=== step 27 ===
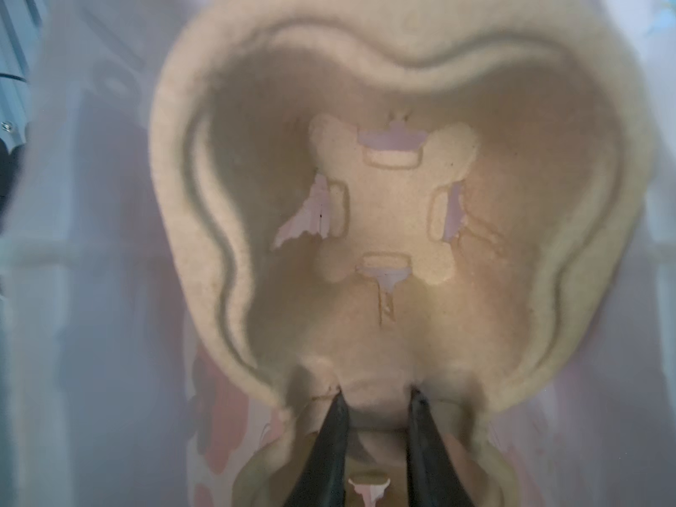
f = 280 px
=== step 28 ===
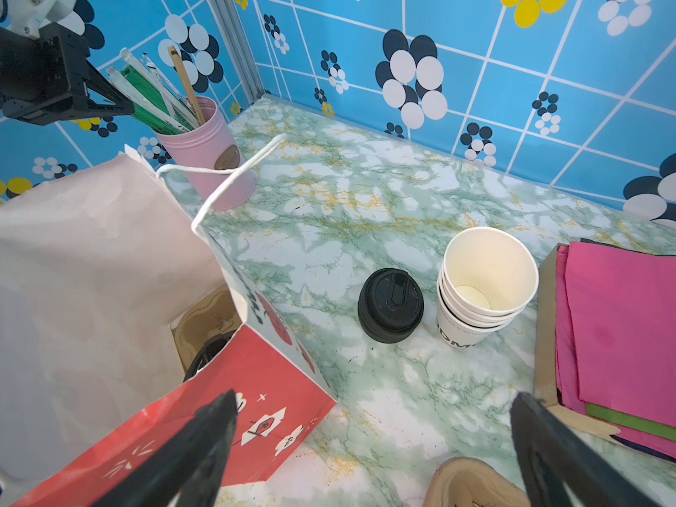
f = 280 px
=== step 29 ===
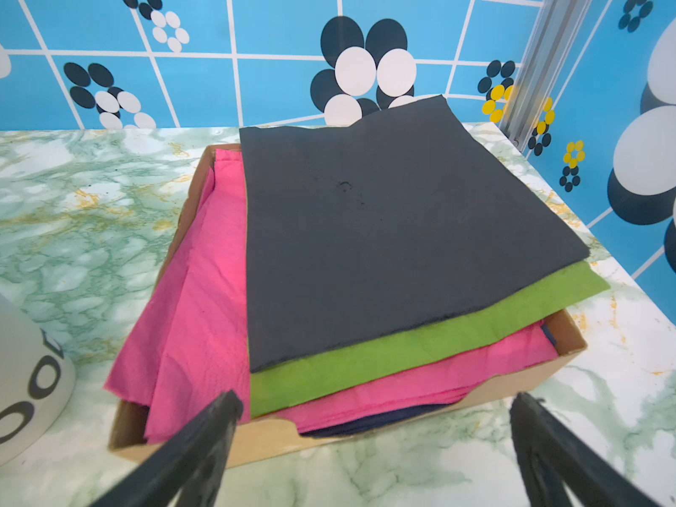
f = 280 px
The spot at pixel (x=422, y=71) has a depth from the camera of 37.5 cm.
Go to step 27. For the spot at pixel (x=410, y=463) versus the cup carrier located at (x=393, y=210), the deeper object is the cup carrier located at (x=393, y=210).
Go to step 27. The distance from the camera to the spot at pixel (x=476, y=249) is 9.0 cm.
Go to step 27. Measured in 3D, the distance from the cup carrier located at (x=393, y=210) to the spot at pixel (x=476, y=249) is 3.1 cm.
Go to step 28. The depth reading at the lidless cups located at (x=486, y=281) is 32.4 cm.
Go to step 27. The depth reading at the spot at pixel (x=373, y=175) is 9.6 cm.
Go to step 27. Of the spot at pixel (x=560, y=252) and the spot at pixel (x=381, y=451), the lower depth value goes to the spot at pixel (x=560, y=252).
